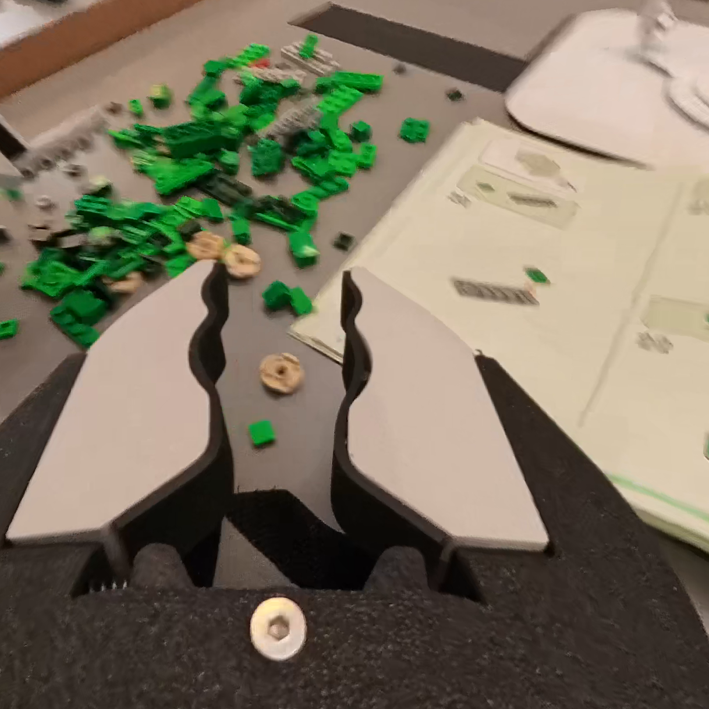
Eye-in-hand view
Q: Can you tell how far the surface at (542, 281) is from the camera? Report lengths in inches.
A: 8.4 in
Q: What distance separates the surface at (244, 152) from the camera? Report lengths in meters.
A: 0.258 m
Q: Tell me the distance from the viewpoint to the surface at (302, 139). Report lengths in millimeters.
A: 254 mm
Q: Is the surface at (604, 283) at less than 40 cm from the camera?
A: yes
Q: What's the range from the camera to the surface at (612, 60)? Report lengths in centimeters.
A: 31.0 cm
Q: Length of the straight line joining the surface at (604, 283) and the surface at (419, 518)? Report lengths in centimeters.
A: 17.7 cm
